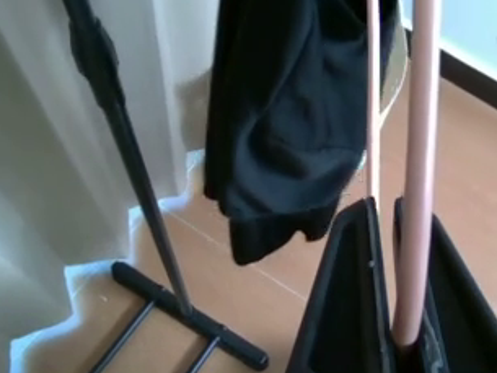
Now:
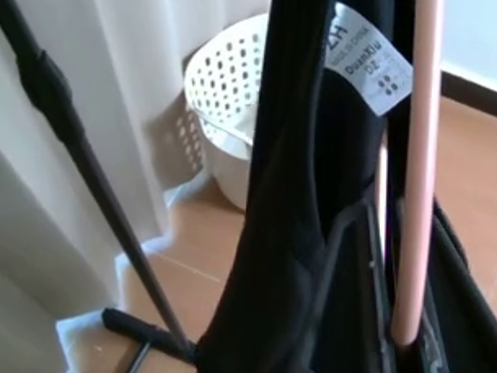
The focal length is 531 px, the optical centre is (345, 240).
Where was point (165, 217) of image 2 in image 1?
[184, 178]
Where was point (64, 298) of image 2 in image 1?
[77, 246]
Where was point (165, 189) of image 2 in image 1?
[188, 151]
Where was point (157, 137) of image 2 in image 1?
[188, 101]
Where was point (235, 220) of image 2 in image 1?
hidden
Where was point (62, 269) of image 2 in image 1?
[80, 219]
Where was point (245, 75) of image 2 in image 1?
hidden
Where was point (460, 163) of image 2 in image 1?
[487, 170]
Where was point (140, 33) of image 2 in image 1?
out of view
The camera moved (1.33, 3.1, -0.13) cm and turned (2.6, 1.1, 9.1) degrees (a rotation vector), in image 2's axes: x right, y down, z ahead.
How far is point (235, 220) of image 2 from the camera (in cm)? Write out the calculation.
Match in image 1: hidden, so can't triangulate
Depth by eye ≈ 141.8 cm
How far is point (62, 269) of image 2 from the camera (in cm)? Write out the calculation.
Match in image 1: (80, 219)
Lens distortion: small
Corrected for the turn = (80, 219) rotated by (-2.6, -1.1, -9.1) degrees = (69, 286)
Shift in y = 286 - 269 = 17 px
Pixels from centre = 286 - 240 = 46 px
Depth = (focal length × move down - pixels from centre × move ahead) / shift = (531 × 3.1 - 46 × (-0.13)) / 17 = (1646.1 - (-5.98)) / 17 = 1652.08 / 17 = 97.2 cm
